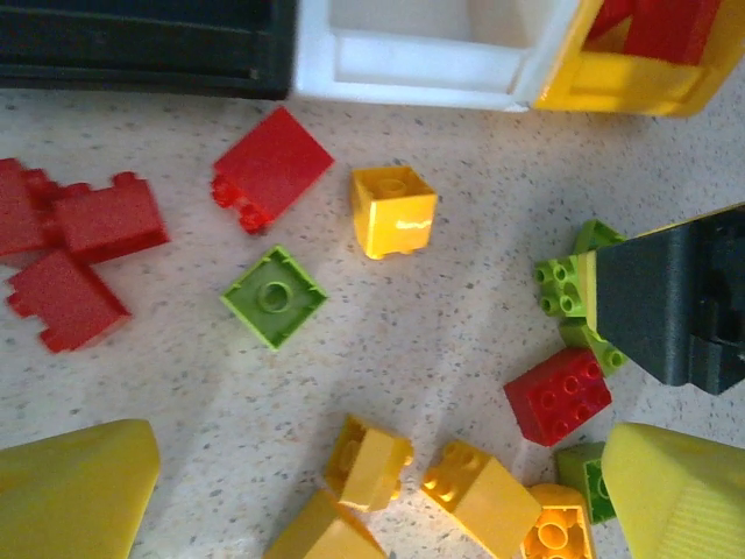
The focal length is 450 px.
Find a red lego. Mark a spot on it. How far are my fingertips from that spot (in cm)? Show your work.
Where the fingertips would meet: at (378, 445), depth ≈ 9.3 cm
Red lego: at (558, 395), depth ≈ 22.9 cm
Ahead = object depth - fingertip depth = 22.9 - 9.3 = 13.6 cm
Right of the fingertips ≈ 9.3 cm
Down from the fingertips ≈ 2.5 cm
Distance = sqrt(ahead^2 + right^2 + down^2) = sqrt(13.6^2 + 9.3^2 + 2.5^2) = 16.7 cm
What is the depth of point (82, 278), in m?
0.155
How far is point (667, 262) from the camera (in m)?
0.153
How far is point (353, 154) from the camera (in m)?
0.225
